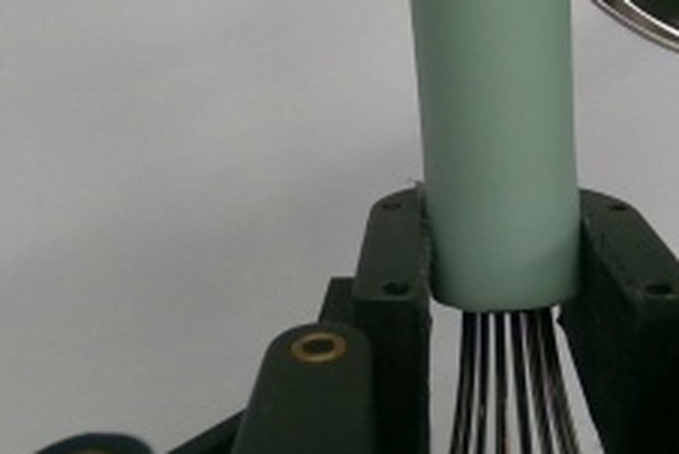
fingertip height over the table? 8.6cm
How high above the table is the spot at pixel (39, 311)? 0.0cm
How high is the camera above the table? 18.8cm
